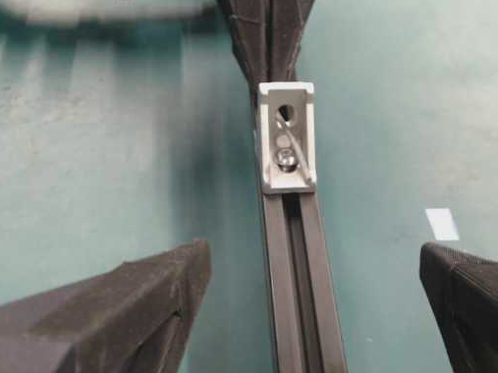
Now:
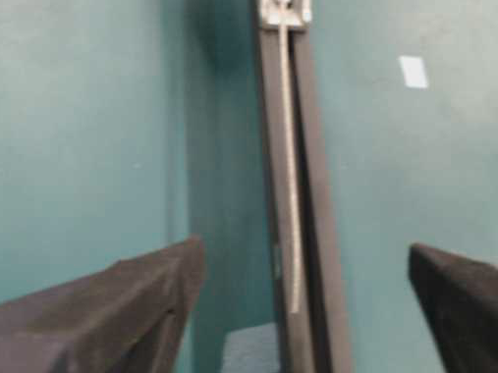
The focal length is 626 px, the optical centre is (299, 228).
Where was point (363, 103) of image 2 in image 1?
[388, 262]
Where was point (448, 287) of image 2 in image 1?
on the gripper
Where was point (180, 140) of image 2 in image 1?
hidden
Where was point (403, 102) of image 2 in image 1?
hidden
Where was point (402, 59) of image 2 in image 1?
[428, 212]
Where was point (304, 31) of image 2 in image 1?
[311, 193]
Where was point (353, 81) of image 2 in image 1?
[375, 240]
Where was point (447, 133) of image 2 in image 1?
hidden
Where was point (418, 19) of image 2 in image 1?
[443, 168]
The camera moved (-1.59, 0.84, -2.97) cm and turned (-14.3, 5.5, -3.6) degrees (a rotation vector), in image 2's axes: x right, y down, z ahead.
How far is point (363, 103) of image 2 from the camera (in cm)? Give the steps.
Same point in image 1: (388, 262)
Lens distortion: small
Corrected for the turn = (388, 262) rotated by (14.3, -5.5, 3.6) degrees = (331, 108)
Disparity in x = 331 - 363 = -32 px
Pixels from centre = 331 - 299 = 32 px
Depth = (focal length * move right - pixels from centre * move ahead) / disparity = (626 * (-1.59) - 32 * (-2.97)) / (-32) = (-995.34 - (-95.04)) / (-32) = -900.3 / (-32) = 28.1 cm
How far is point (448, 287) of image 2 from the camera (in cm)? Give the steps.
Same point in image 1: it moves with the camera, so can't triangulate
Depth ≈ 13.6 cm
